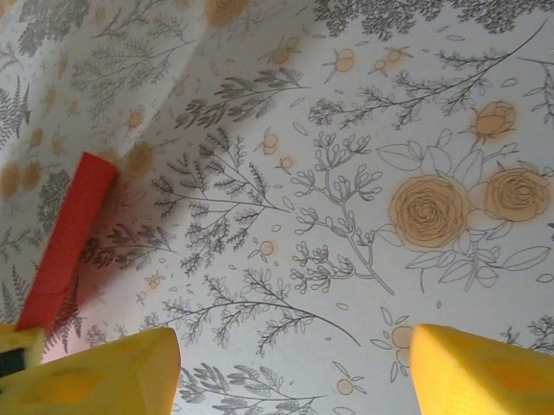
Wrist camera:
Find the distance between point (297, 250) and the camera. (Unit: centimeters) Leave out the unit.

22.5

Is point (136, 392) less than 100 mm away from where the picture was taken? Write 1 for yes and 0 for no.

1

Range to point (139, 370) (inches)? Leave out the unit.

2.9

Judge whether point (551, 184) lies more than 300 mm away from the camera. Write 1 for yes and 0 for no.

0

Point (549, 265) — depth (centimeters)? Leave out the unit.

16.4

